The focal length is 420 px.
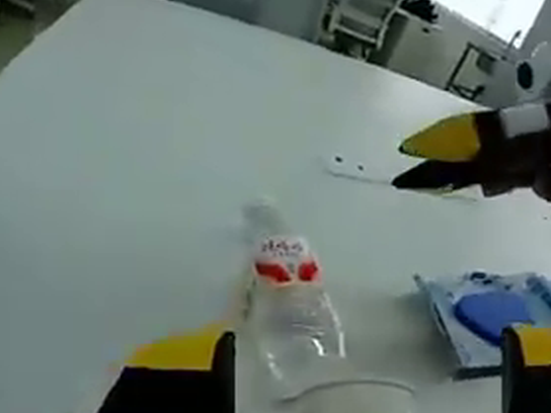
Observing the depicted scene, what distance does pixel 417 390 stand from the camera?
0.980 ft

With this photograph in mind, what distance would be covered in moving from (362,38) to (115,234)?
10.921ft

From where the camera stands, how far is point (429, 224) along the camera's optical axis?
51.3cm

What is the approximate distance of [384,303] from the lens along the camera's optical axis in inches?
14.61

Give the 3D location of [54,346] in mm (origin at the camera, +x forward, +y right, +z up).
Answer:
(235, -149, -94)

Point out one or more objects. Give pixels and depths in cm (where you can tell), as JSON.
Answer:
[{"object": "clear water bottle", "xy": [289, 305]}, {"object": "white table", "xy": [81, 174], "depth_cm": 36.6}]

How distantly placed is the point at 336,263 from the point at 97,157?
0.854ft

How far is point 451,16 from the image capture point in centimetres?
366.3

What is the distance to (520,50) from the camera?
110.37 inches

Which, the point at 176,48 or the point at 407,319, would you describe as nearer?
the point at 407,319

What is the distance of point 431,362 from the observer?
12.88 inches

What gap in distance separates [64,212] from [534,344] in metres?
0.343

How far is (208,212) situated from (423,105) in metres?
0.751

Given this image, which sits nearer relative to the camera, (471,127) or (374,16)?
(471,127)

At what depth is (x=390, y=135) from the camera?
0.710 metres

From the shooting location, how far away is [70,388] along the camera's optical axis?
218 mm

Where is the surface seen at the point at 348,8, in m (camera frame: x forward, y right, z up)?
(3.091, 0.554, 1.612)

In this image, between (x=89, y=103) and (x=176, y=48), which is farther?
(x=176, y=48)
